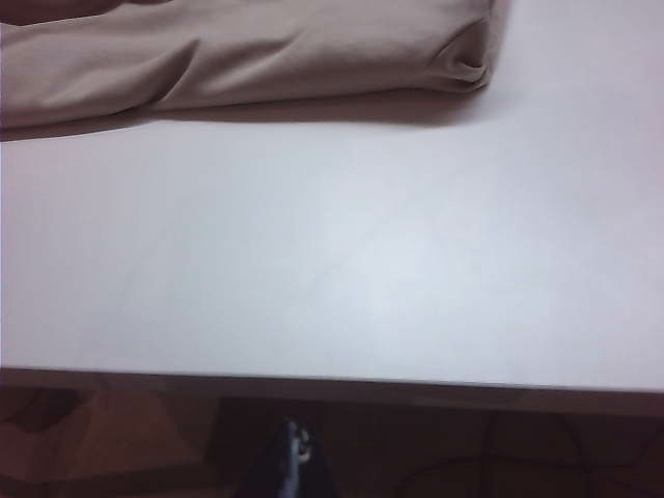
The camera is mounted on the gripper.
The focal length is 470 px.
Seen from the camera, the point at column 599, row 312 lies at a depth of 18.1 cm.
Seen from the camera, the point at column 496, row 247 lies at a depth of 20.9 cm.
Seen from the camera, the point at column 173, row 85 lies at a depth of 31.8 cm.
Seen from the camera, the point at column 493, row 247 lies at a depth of 20.9 cm.
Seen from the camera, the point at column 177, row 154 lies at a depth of 29.3 cm.
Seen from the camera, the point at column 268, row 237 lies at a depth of 23.8 cm.
